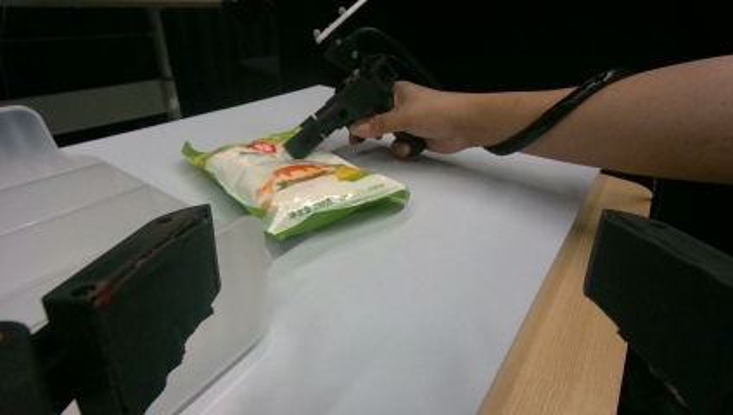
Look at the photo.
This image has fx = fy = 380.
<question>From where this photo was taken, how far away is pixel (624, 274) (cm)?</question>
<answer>7.9 centimetres</answer>
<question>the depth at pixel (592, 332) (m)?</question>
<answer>0.254 metres</answer>
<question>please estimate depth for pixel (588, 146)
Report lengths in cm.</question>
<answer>32.3 centimetres</answer>
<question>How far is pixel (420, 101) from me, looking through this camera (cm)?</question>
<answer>39.2 centimetres</answer>
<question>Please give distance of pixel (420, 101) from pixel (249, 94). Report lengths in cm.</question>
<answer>236.2 centimetres</answer>
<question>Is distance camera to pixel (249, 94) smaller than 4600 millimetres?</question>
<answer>yes</answer>
